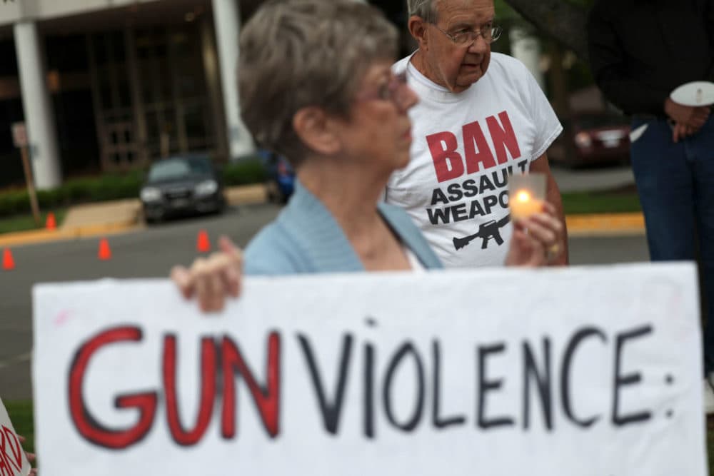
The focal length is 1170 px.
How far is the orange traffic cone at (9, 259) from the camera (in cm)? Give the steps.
Edge pixels: (7, 248), (7, 270)
True span ≈ 32.4 cm
Span in the image = 270 - 248 = 22 px
Depth = focal length * true span / span in the image = 1170 * 32.4 / 22 = 1723.1 cm
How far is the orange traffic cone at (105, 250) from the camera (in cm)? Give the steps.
Edge pixels: (103, 238), (104, 260)
True span ≈ 33.4 cm
Span in the image = sqrt((104 - 103)^2 + (260 - 238)^2) = 22 px
Depth = focal length * true span / span in the image = 1170 * 33.4 / 22 = 1776.3 cm
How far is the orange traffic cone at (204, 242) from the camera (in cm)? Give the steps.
Edge pixels: (203, 229), (203, 252)
True span ≈ 34.2 cm
Span in the image = 252 - 229 = 23 px
Depth = focal length * true span / span in the image = 1170 * 34.2 / 23 = 1739.7 cm
